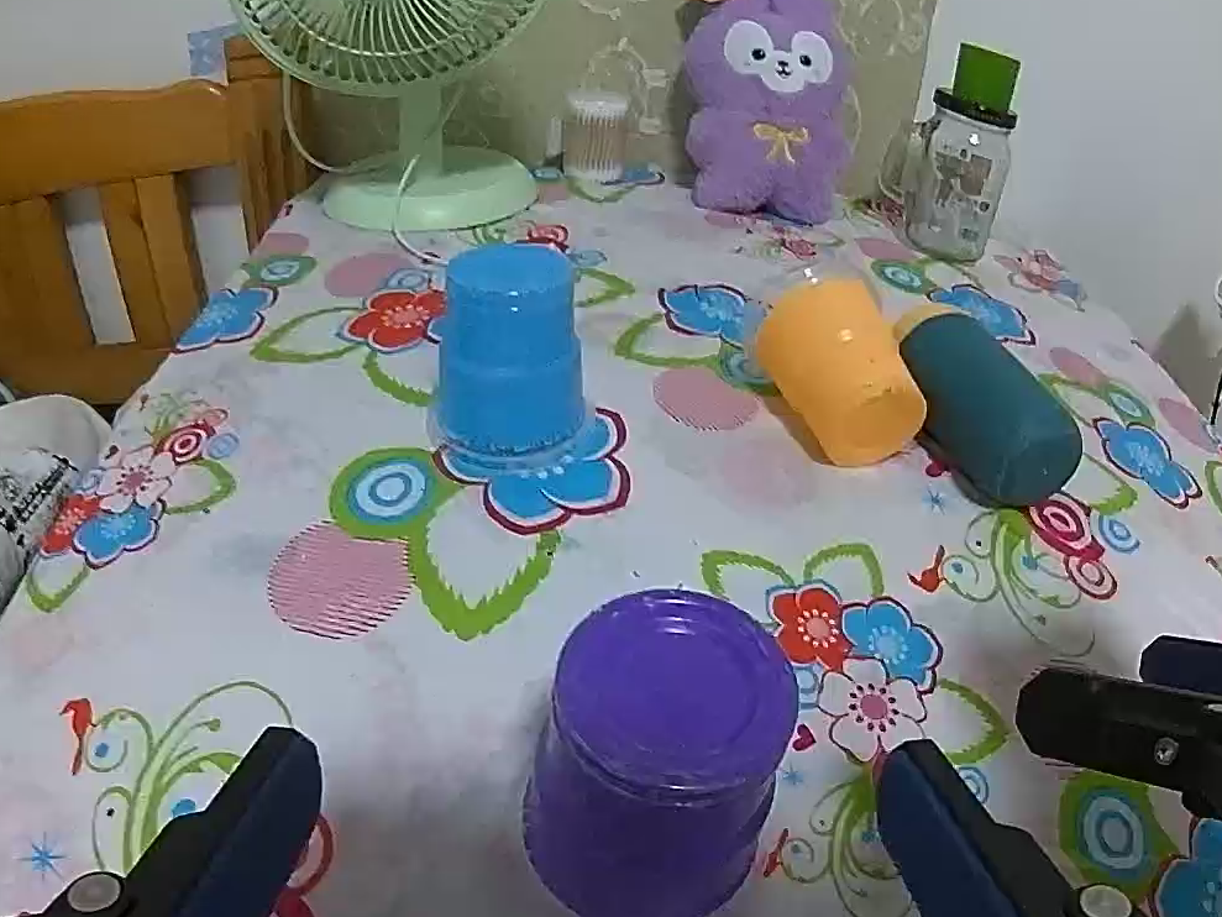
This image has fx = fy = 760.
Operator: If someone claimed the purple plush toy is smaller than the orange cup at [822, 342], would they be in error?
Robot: yes
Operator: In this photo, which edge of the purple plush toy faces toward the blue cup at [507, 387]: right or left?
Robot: left
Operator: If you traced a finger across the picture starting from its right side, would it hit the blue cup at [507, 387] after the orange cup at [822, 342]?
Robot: yes
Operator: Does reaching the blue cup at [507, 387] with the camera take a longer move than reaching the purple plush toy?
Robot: no
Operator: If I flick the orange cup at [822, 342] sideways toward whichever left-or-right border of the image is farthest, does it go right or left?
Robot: left
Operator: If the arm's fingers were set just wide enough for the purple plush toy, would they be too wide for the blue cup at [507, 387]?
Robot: yes
